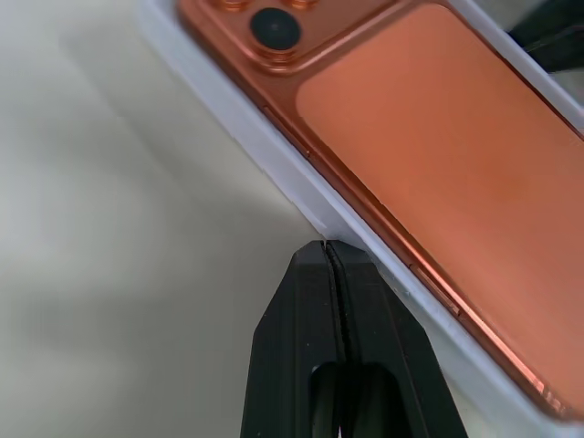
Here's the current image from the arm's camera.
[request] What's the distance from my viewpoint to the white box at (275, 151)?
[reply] Close to 93 mm.
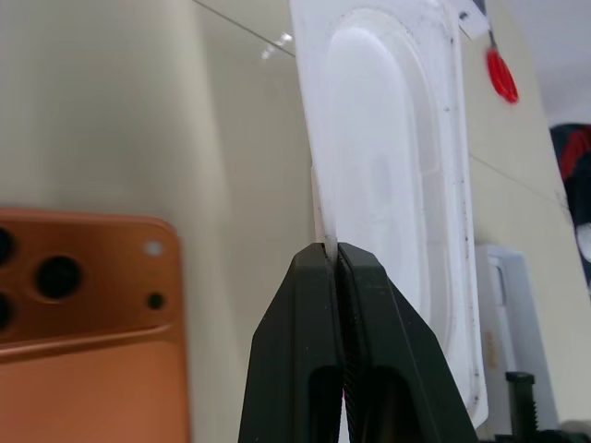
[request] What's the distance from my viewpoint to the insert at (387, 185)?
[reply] Close to 156 mm.
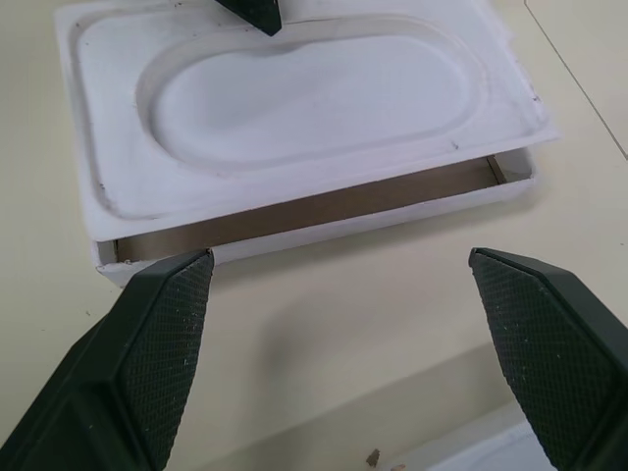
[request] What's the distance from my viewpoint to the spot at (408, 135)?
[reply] Close to 144 mm.
